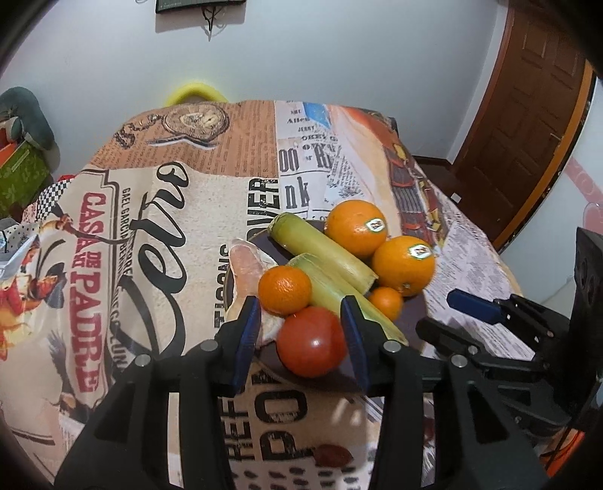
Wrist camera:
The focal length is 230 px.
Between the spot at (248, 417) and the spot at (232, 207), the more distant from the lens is the spot at (232, 207).
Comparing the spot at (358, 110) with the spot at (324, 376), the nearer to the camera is the spot at (324, 376).
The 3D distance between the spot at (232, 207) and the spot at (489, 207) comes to two hundred six centimetres.
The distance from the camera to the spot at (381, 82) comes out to one hundred eight centimetres.
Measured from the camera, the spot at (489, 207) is one hundred forty-seven centimetres away.
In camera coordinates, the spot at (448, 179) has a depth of one hundred sixty-nine centimetres.
